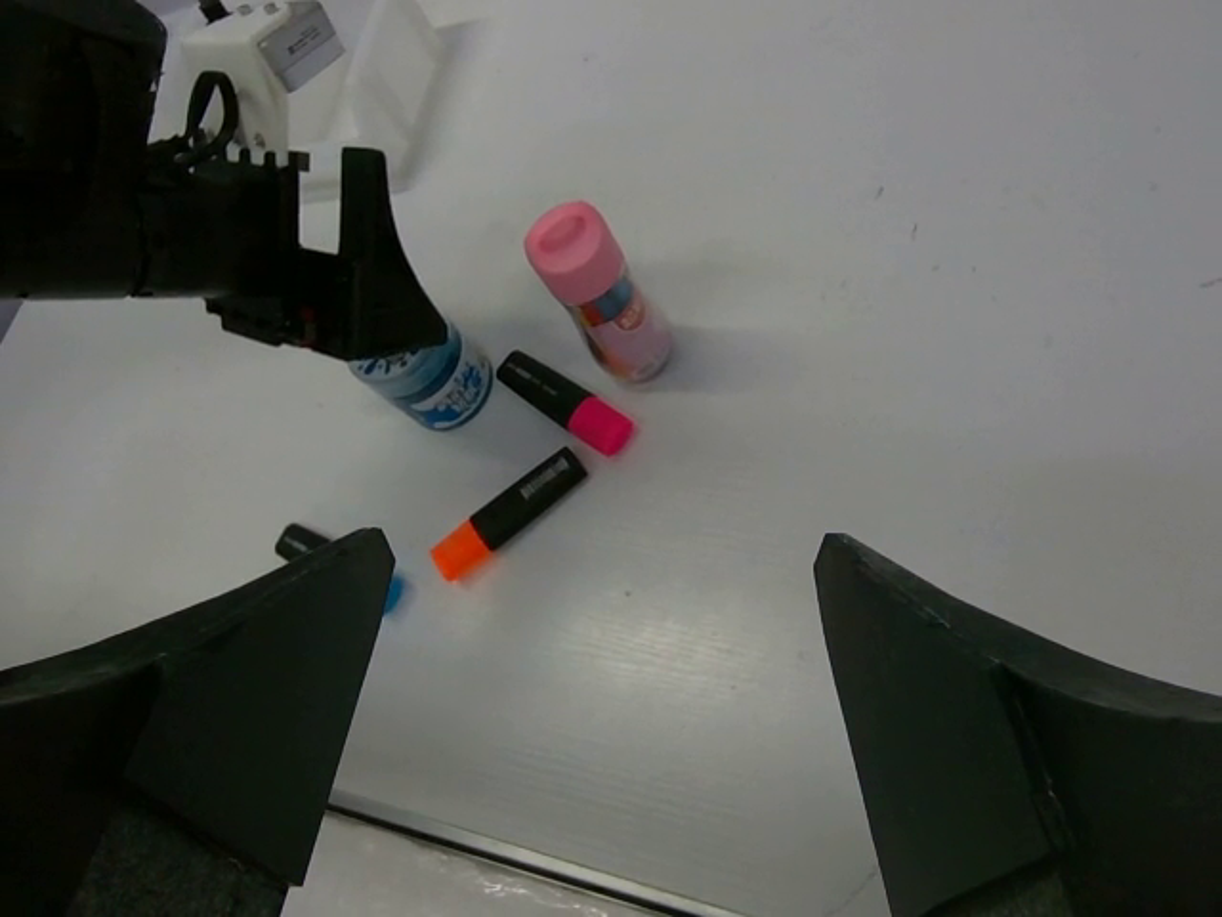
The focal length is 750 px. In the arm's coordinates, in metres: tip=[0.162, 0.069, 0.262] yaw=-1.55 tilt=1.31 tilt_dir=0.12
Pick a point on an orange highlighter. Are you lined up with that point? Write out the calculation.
Orange highlighter: at (527, 497)
Where the gripper would land, going straight down: (799, 689)
Offset right in the picture ≈ -0.146 m
Offset up in the picture ≈ 0.111 m
Picture right, in the arm's axes = (cos(yaw), sin(yaw)) = (cos(-1.55), sin(-1.55)) = (0.021, -1.000)
Picture up, in the arm's axes = (-sin(yaw), cos(yaw)) = (1.000, 0.021)
Move = offset right × picture right + offset up × picture up = -0.146 × (0.021, -1.000) + 0.111 × (1.000, 0.021) = (0.108, 0.148) m
New position = tip + move = (0.162, 0.069) + (0.108, 0.148) = (0.270, 0.217) m
Distance to move = √(0.108² + 0.148²) = 0.183 m
Lined up (within 0.02 m)? 0.183 ≥ 0.02, so no
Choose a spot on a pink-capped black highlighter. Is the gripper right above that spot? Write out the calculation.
Pink-capped black highlighter: at (545, 390)
Where the gripper would land, going straight down: (799, 689)
Offset right in the picture ≈ -0.137 m
Offset up in the picture ≈ 0.180 m
Picture right, in the arm's axes = (cos(yaw), sin(yaw)) = (cos(-1.55), sin(-1.55)) = (0.021, -1.000)
Picture up, in the arm's axes = (-sin(yaw), cos(yaw)) = (1.000, 0.021)
Move = offset right × picture right + offset up × picture up = -0.137 × (0.021, -1.000) + 0.180 × (1.000, 0.021) = (0.177, 0.141) m
New position = tip + move = (0.162, 0.069) + (0.177, 0.141) = (0.339, 0.210) m
Distance to move = √(0.177² + 0.141²) = 0.226 m
Lined up (within 0.02 m)? 0.226 ≥ 0.02, so no
